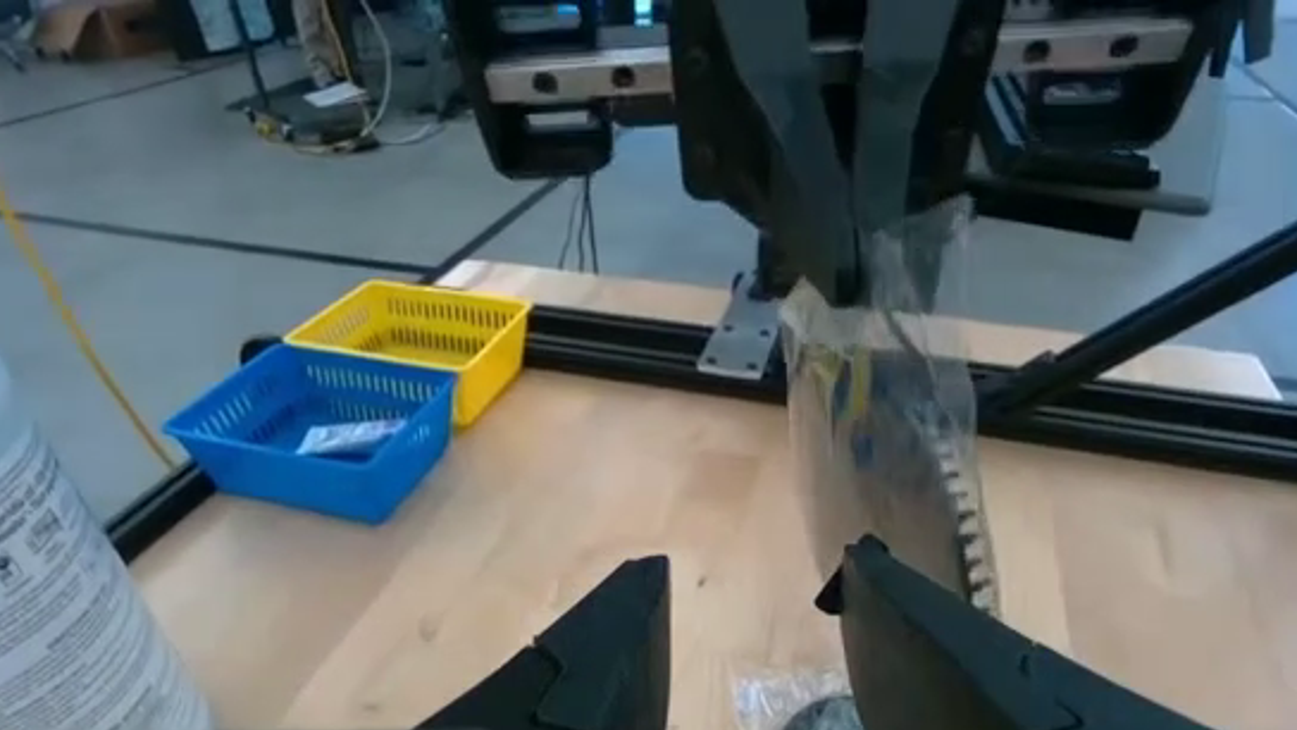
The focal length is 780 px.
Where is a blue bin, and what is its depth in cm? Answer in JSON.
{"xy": [299, 390], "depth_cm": 57.4}
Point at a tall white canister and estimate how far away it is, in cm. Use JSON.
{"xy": [44, 659], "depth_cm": 26.7}
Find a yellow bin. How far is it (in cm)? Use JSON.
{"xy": [447, 330], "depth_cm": 64.5}
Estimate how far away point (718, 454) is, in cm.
55.2
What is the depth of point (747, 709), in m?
0.38
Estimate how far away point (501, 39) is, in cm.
19.3
